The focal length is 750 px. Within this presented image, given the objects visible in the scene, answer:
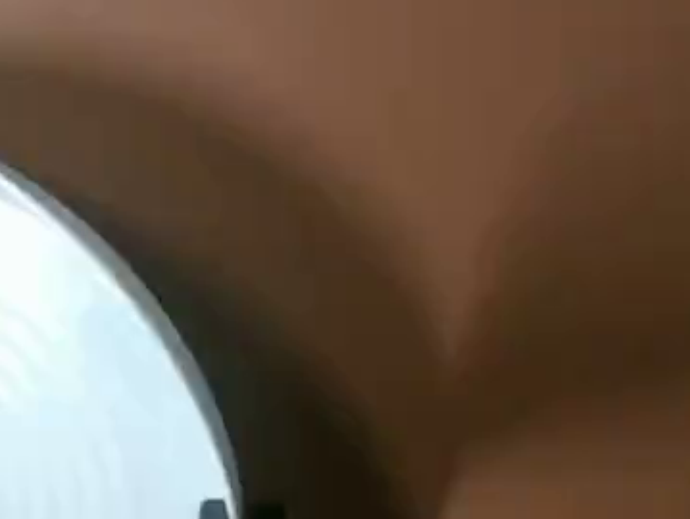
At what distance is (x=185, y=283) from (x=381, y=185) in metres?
0.049

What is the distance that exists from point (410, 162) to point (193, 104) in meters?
0.046

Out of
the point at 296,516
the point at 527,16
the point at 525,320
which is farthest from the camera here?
the point at 296,516

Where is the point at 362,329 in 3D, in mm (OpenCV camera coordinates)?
(4, 16, 166)

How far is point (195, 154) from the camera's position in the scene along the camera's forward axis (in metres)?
0.154

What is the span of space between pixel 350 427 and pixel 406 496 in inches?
0.92

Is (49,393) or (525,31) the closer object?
(525,31)

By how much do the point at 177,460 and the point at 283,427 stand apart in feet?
0.096

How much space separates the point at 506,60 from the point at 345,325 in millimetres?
64

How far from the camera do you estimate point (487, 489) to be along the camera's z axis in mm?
178

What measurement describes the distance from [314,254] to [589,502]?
0.088 meters

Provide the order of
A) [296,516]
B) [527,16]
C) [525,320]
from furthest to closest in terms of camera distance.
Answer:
1. [296,516]
2. [525,320]
3. [527,16]

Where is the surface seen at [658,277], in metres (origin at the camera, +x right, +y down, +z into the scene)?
(0.063, 0.004, 0.155)

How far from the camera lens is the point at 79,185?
159 millimetres

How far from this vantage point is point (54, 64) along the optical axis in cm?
15.0

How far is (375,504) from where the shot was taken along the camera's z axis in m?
0.184

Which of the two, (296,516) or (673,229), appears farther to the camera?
(296,516)

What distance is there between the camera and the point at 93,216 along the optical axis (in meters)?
0.161

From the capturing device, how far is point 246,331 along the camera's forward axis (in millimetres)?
168

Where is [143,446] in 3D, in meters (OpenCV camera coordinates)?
(-0.044, 0.041, 0.159)

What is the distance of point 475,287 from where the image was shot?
0.159 metres

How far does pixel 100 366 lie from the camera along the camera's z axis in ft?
0.510

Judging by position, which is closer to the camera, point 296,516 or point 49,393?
point 49,393
